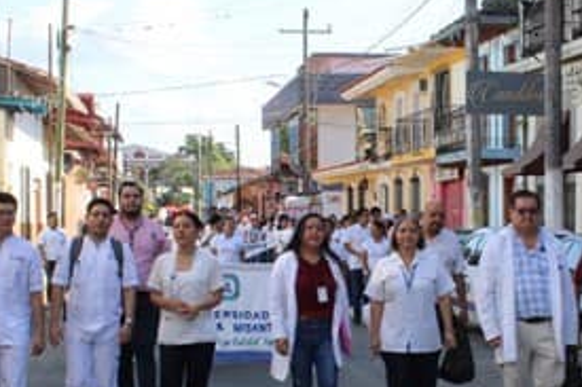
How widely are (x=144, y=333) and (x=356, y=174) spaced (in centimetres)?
4846

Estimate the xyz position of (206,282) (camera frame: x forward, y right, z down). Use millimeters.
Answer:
(9769, -583, 617)

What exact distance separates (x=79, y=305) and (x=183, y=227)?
0.91 meters

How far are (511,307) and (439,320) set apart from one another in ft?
2.53

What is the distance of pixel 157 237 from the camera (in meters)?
11.9

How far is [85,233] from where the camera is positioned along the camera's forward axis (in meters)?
9.82

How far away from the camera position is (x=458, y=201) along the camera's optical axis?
4428 centimetres

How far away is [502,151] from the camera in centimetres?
3703

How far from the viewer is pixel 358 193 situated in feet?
203

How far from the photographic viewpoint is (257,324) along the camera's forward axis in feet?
51.6

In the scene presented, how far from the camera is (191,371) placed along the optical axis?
9.71m

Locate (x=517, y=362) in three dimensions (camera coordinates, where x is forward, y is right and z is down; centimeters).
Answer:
(941, 154, 115)

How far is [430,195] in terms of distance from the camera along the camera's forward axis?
47643 mm

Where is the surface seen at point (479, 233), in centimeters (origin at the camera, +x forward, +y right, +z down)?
(2096, 283, 60)

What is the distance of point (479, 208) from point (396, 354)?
16696 millimetres

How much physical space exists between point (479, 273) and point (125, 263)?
2.47m

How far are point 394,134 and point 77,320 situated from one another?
41.9 meters

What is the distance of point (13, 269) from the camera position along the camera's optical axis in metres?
9.38
